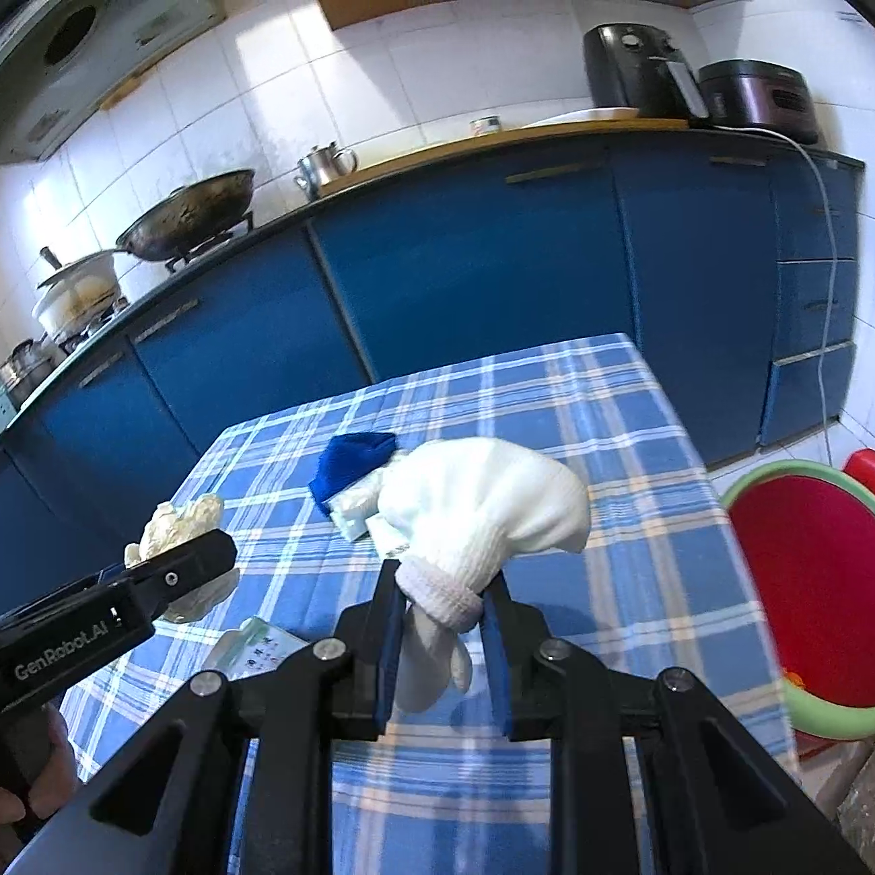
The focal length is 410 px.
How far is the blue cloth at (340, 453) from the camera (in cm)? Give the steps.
Real size: about 3.6 cm
Opposite edges: (329, 441), (362, 477)
Apparent size = sqrt((362 - 329)^2 + (477 - 441)^2) = 49 px
Depth = focal length * real size / apparent size = 410 * 3.6 / 49 = 30.1 cm
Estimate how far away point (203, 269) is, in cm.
51.0
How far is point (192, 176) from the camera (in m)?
0.76
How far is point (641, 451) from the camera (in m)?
0.27
